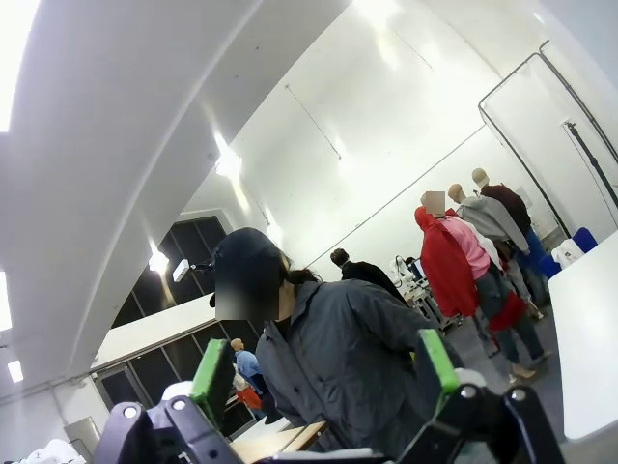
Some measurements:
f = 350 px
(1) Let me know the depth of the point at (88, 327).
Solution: roughly 3.51m
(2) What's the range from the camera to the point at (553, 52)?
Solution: roughly 2.41m
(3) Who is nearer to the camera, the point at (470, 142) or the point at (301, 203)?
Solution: the point at (470, 142)
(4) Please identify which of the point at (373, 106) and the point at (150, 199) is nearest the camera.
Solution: the point at (150, 199)
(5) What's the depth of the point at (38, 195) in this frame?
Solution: roughly 1.59m
